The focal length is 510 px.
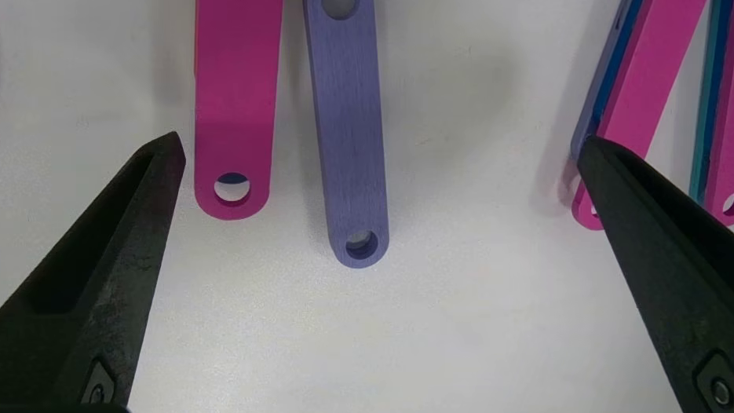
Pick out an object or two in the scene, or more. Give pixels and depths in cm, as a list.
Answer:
- purple bar (346, 115): 13.8 cm
- pink bar (239, 52): 11.8 cm

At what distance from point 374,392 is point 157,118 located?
0.405 feet

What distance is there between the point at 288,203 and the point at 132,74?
0.055 meters

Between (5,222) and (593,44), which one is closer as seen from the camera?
(5,222)

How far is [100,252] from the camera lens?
0.272 feet

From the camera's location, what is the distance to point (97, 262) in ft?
0.265

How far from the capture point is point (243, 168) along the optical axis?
131 millimetres

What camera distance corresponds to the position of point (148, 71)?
12.5cm

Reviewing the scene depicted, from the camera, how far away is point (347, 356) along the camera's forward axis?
180mm

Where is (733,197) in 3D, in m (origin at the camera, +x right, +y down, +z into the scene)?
(0.141, -0.004, 0.199)

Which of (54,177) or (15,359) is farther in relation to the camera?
(54,177)

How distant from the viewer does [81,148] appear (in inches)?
5.01

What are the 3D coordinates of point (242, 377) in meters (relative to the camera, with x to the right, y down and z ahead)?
(-0.041, 0.056, 0.170)

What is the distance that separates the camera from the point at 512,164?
6.70 inches

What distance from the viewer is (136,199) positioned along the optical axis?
93mm

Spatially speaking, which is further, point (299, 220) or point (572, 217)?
point (572, 217)

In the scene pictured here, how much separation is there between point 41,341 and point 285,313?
0.329ft
